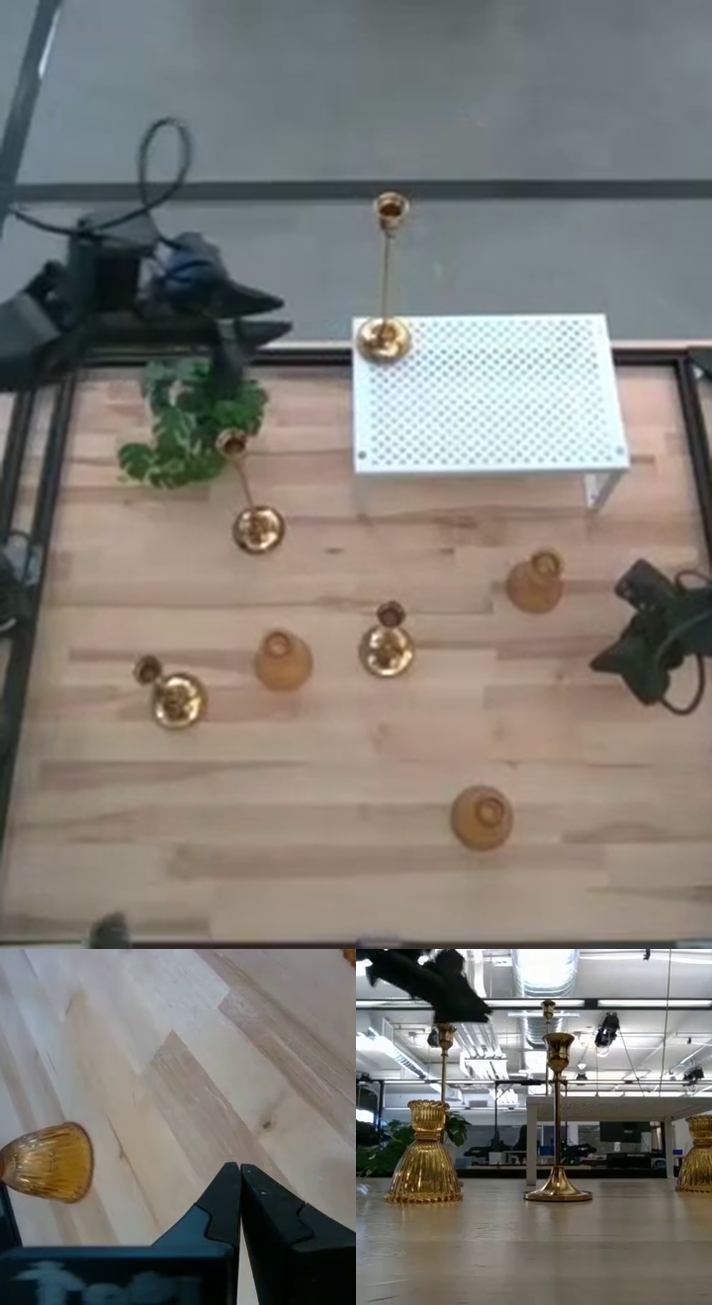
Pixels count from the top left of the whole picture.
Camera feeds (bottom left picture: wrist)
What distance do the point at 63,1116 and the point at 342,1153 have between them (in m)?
0.245

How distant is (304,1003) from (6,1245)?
1.240 ft

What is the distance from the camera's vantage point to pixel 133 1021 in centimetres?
24.3

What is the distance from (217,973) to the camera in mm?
190

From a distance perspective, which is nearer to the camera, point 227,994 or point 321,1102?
point 321,1102

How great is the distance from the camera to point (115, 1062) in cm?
25.6

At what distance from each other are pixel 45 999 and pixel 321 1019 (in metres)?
0.296

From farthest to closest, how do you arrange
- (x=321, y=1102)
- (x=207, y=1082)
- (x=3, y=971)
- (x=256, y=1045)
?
(x=3, y=971), (x=207, y=1082), (x=256, y=1045), (x=321, y=1102)

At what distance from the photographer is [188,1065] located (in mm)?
202

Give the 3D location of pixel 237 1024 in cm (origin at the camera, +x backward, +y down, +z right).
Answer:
(-17.8, -5.7, 3.4)

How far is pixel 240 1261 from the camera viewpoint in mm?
167

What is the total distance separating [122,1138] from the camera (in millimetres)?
244

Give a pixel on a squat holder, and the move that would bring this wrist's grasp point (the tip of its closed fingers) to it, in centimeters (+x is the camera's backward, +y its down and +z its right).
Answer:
(20, 1161), offset (-14.9, 0.7, -14.1)

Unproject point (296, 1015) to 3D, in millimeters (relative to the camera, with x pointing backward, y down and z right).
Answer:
(-153, -55, 59)

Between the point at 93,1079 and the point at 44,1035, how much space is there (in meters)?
0.109

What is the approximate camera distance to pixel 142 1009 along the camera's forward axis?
0.776 ft

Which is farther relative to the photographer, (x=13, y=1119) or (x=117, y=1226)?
(x=13, y=1119)

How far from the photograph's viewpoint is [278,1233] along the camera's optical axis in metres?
0.065
